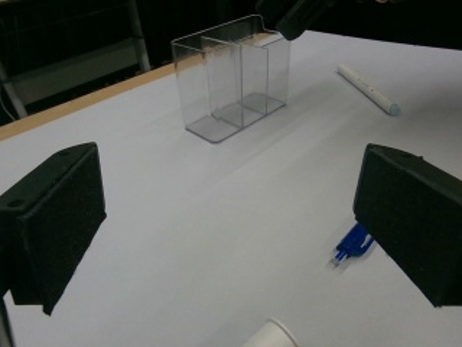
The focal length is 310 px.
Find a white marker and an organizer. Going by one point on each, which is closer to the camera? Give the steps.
White marker: at (368, 90), depth ≈ 38.7 cm
Organizer: at (233, 77), depth ≈ 31.7 cm
Compare the depths: 31.7 < 38.7
Closer: organizer
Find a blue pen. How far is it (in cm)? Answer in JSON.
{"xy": [352, 242], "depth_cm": 21.5}
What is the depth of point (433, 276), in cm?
7.2
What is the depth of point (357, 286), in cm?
19.8
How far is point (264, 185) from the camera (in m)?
0.28
